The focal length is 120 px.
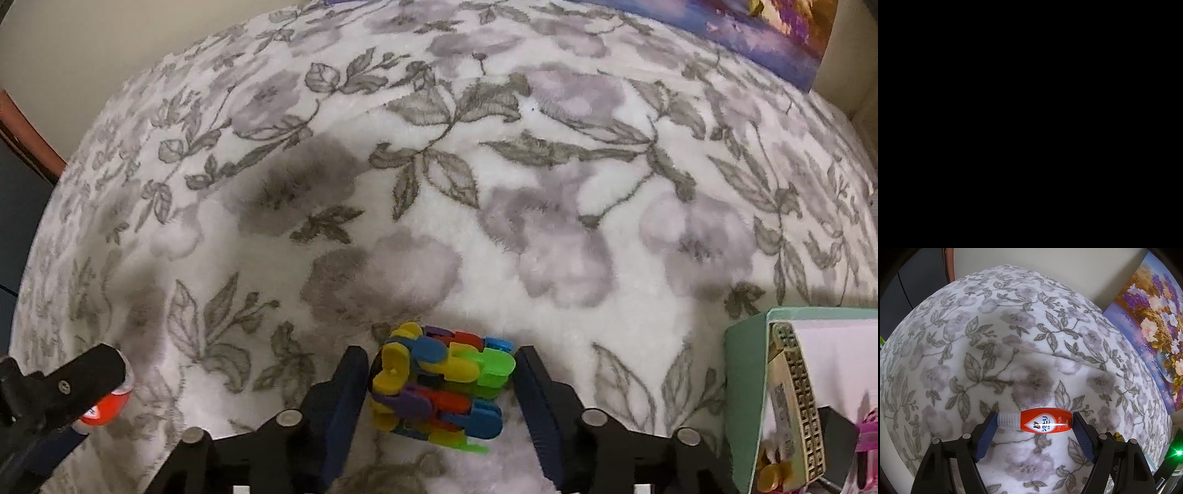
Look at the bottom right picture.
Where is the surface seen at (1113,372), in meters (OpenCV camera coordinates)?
(0.172, -0.019, 0.209)

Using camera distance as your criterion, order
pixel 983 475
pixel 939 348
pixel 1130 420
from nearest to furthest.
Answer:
pixel 983 475
pixel 939 348
pixel 1130 420

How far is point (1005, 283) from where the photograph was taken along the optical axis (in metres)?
0.246

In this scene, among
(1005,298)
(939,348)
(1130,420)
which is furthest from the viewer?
(1005,298)

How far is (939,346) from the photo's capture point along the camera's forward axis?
0.155 m

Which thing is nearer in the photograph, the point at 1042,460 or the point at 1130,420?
the point at 1042,460

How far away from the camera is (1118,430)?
0.564 ft

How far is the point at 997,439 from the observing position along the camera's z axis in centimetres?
13.5

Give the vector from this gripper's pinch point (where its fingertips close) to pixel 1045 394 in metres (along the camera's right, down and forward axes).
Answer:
(0.017, -0.016, 0.036)

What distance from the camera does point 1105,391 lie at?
0.628 feet

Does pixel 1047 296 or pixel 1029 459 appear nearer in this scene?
pixel 1029 459

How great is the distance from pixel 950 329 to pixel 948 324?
2.4 centimetres

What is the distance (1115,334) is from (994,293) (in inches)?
14.00

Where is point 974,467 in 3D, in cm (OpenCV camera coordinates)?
(-3.3, 4.9, 4.7)

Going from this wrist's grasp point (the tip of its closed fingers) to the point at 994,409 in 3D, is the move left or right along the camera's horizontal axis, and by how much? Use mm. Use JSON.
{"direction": "left", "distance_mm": 52}

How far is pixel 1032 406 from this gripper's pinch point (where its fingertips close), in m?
0.027

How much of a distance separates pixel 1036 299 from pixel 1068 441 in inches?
12.11

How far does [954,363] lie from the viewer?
0.153 m

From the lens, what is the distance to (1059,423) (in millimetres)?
104

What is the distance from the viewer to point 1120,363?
225mm

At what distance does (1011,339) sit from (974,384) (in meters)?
0.095

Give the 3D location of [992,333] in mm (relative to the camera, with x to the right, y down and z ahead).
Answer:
(-72, -82, 182)

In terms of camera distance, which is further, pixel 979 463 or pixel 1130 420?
pixel 1130 420

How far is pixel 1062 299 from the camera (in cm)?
25.8

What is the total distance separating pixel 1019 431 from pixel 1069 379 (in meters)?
0.111

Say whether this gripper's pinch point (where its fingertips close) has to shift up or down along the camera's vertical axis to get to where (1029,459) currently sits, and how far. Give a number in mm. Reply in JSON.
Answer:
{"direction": "down", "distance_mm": 74}

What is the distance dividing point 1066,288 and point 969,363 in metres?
0.386
